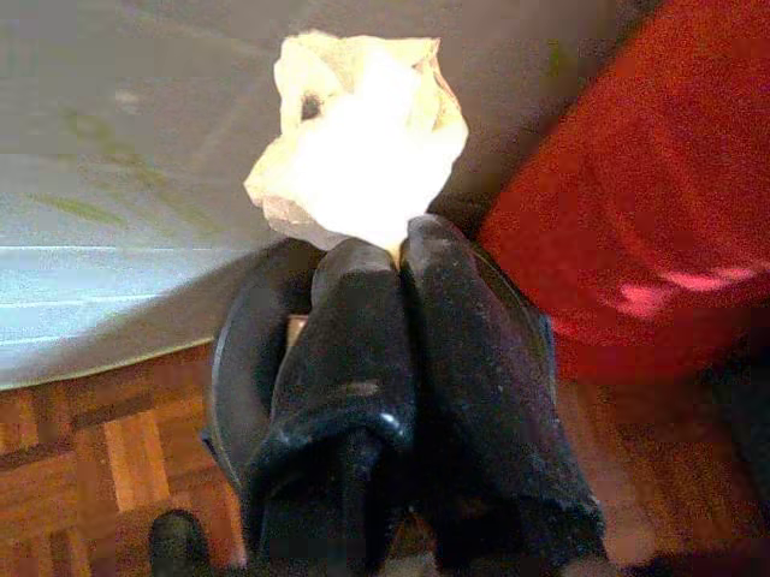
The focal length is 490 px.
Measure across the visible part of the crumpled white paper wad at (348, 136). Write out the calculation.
Physical span ≈ 3.8 cm
Edges: (280, 119), (454, 163)
Span in the image = sqrt((454 - 280)^2 + (163 - 119)^2) = 179 px
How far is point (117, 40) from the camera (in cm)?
17.2
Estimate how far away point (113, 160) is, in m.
0.239
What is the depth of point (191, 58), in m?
0.191
